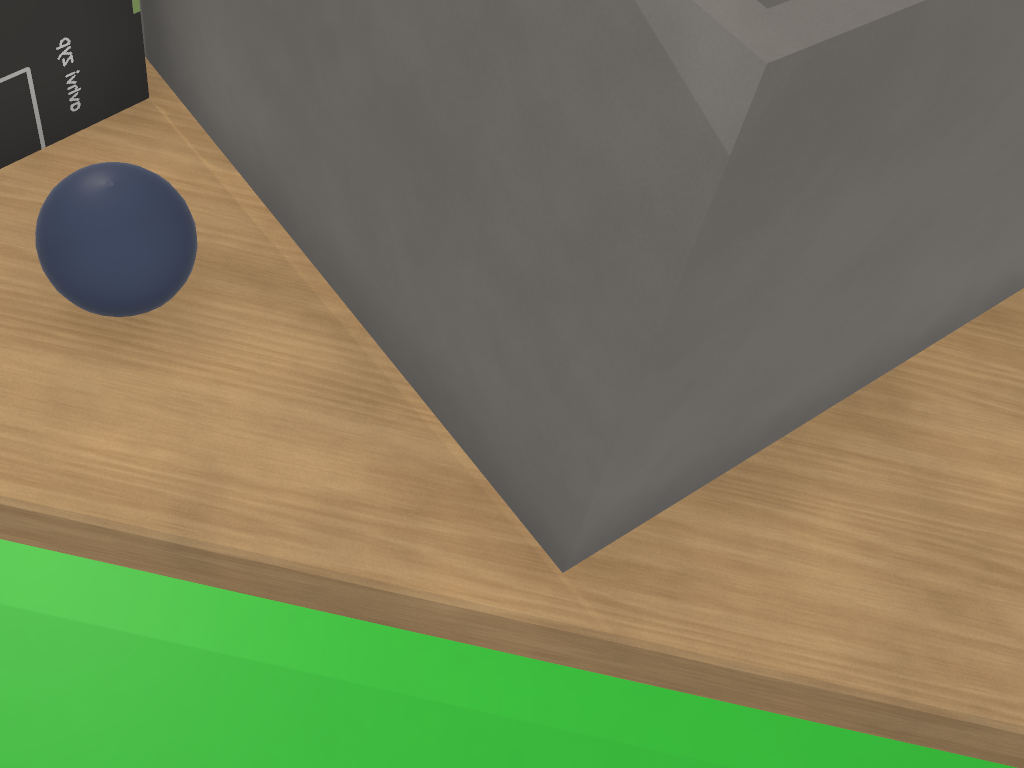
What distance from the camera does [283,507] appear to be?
16.35 inches

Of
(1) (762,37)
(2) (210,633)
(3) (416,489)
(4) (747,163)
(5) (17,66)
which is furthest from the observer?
(2) (210,633)

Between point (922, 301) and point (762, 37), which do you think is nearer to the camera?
point (762, 37)

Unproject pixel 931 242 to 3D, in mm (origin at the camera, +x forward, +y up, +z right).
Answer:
(406, 48, 143)

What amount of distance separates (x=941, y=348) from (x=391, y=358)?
23.8cm

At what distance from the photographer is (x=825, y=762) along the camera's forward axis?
1.289m

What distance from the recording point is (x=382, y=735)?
1.230m

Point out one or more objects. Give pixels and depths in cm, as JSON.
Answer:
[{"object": "ball", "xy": [116, 239], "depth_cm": 41.2}]

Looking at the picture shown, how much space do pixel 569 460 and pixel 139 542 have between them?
0.151 m

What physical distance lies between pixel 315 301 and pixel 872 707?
257mm

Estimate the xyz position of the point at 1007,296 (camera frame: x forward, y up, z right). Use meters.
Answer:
(0.537, 0.039, 0.223)

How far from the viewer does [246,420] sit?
0.435 meters

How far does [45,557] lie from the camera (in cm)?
129.0

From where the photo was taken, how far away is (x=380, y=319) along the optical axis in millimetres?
454

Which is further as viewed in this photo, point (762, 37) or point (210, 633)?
point (210, 633)

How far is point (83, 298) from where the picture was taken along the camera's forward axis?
0.424 m

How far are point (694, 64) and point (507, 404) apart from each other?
6.40 inches

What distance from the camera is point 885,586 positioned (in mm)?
435
